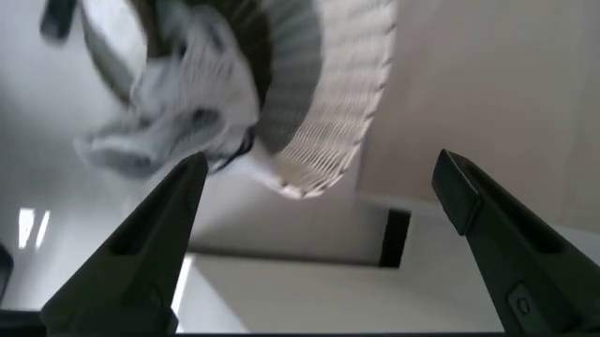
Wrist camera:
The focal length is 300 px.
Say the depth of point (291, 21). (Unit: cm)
55

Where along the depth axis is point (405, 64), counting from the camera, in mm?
969

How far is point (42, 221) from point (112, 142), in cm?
43

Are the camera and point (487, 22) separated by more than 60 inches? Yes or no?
No.

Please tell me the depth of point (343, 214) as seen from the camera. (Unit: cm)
100

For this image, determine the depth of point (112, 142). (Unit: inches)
11

